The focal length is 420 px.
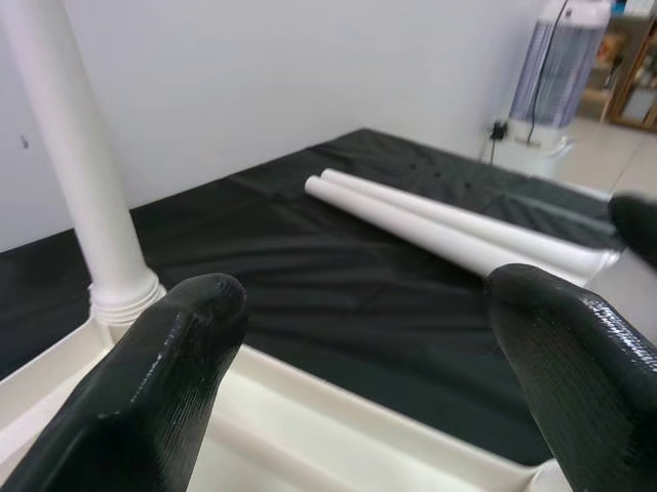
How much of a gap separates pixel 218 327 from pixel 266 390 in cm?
23.3

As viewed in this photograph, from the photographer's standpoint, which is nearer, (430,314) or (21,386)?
(21,386)

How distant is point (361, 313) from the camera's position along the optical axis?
1.198 feet

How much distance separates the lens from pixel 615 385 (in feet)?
0.197

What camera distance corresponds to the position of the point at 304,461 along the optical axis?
10.10 inches

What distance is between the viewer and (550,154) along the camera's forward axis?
1082 millimetres

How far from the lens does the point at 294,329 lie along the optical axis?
0.345 m

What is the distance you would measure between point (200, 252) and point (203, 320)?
36.8 cm

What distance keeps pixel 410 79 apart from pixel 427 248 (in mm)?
543

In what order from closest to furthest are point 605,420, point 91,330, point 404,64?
point 605,420 → point 91,330 → point 404,64

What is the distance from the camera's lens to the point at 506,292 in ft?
0.299

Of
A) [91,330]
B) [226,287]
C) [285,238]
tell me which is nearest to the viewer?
[226,287]

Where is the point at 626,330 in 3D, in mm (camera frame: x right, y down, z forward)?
(46, 13, 65)

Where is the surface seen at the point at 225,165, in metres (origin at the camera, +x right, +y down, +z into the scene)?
(-0.153, -0.114, 0.594)

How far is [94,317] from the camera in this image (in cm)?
30.9

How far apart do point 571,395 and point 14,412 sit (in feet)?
1.049

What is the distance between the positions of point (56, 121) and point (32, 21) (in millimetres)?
54

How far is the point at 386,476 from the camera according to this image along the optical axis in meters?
0.246

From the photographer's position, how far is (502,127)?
114.9cm

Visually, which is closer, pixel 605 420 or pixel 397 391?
pixel 605 420

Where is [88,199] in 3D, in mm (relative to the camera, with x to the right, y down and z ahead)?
(-161, -30, 273)

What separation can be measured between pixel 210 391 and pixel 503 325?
63 millimetres

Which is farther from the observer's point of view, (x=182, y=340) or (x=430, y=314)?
(x=430, y=314)
